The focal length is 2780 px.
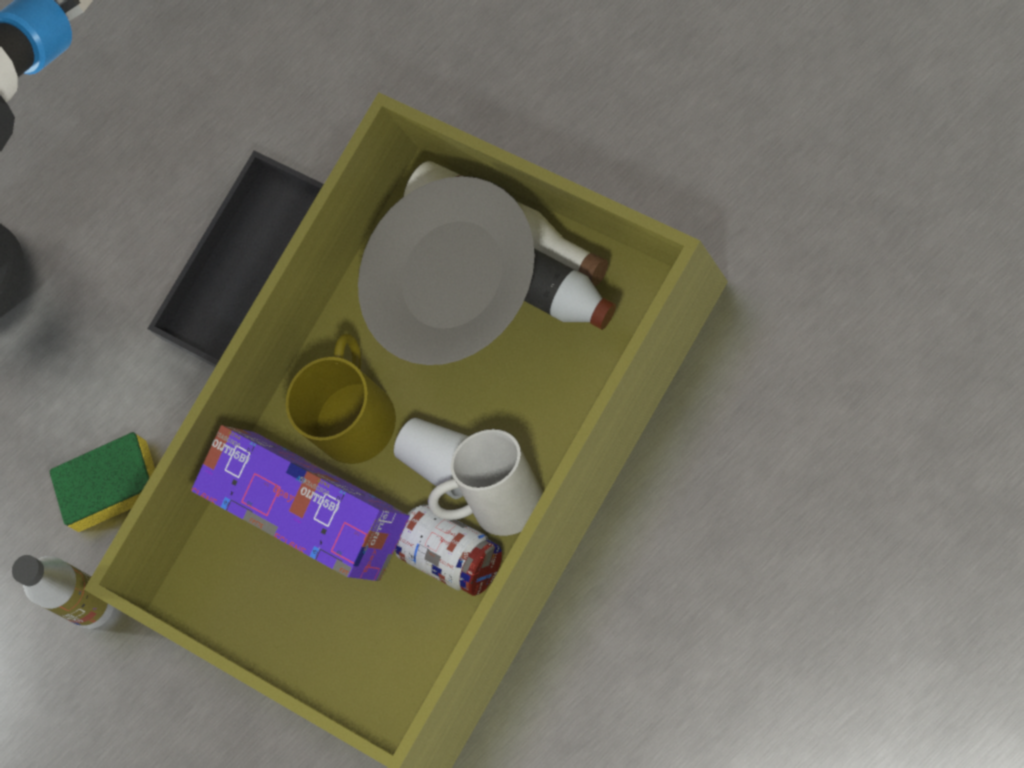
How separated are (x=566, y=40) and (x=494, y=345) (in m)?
0.351

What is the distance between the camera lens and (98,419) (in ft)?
9.962

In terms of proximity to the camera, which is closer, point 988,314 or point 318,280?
point 988,314

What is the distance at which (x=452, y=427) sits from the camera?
9.520 ft

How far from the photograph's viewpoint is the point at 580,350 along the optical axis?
2885 millimetres

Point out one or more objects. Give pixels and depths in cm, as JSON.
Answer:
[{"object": "cup", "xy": [429, 451], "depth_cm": 283.4}, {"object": "mug", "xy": [341, 407], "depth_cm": 294.3}]

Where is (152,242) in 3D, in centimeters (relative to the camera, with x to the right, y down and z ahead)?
(-39.9, -15.7, 308.5)

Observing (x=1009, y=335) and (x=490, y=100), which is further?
(x=490, y=100)

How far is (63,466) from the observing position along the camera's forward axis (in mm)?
2993

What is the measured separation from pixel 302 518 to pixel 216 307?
1.151ft

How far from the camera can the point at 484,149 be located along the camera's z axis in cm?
285.8

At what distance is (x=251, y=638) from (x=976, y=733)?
0.760 m

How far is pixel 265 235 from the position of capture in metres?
3.040

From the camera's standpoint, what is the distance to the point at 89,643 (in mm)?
2955

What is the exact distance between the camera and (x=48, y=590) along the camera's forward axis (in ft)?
9.344

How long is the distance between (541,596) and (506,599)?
3.17 inches

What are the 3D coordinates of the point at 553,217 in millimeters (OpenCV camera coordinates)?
(44, -176, 2941)
